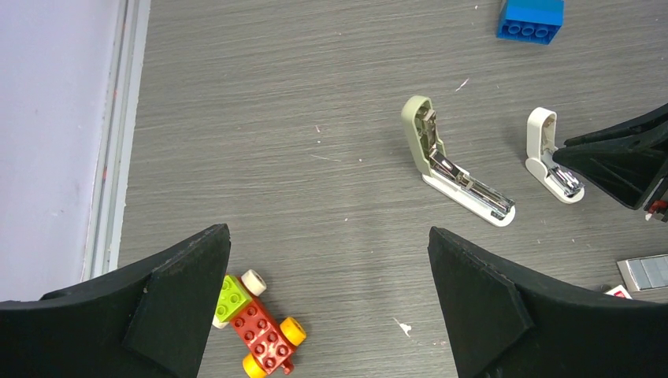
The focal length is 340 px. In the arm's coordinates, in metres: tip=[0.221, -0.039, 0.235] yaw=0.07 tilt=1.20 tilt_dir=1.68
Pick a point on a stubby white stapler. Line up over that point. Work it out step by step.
Stubby white stapler: pixel (446, 177)
Spot straight below the gripper: (350, 275)
Gap right in the image ~ 0.103 m
Gap up in the image ~ 0.095 m
Image right, in the arm's axes = (cos(yaw), sin(yaw)) = (cos(0.07), sin(0.07)) = (0.998, 0.070)
Image up, in the arm's axes = (-sin(yaw), cos(yaw)) = (-0.070, 0.998)
Move = gap right * image right + gap up * image up = 0.103 * (0.998, 0.070) + 0.095 * (-0.070, 0.998) = (0.096, 0.102) m
Goal = tip + move = (0.221, -0.039) + (0.096, 0.102) = (0.317, 0.063) m
Distance to move = sqrt(0.096**2 + 0.102**2) = 0.140 m
Lined up to begin with (within 0.02 m)? 0.140 >= 0.02, so no
